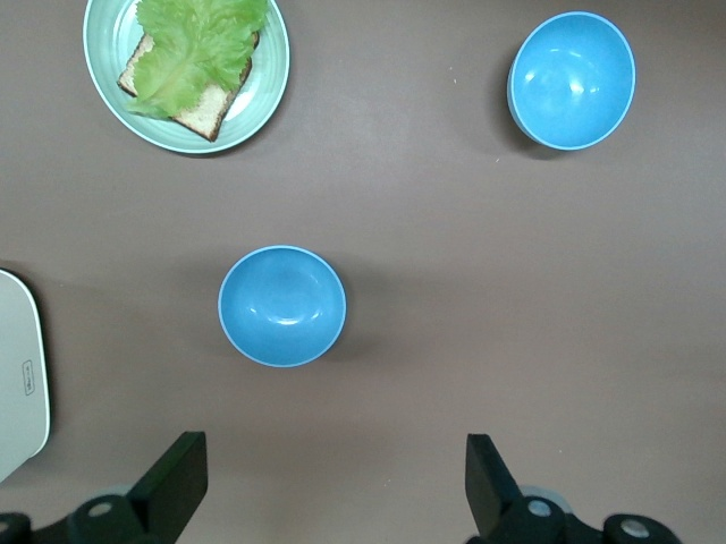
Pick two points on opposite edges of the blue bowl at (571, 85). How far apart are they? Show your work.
Real size ≈ 13.2 cm
Opposite edges: (517, 53), (627, 108)
Size in the image = √((627 - 517)² + (108 - 53)²) = 123 px
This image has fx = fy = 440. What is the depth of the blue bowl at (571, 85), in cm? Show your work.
Depth = focal length · real size / size in the image = 440 · 13.2 / 123 = 47.2 cm
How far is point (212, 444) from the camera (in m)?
0.552
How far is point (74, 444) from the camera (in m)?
0.536
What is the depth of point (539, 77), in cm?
49.1
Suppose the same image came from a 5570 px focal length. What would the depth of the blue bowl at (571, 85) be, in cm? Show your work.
Depth = focal length · real size / size in the image = 5570 · 13.2 / 123 = 597.8 cm
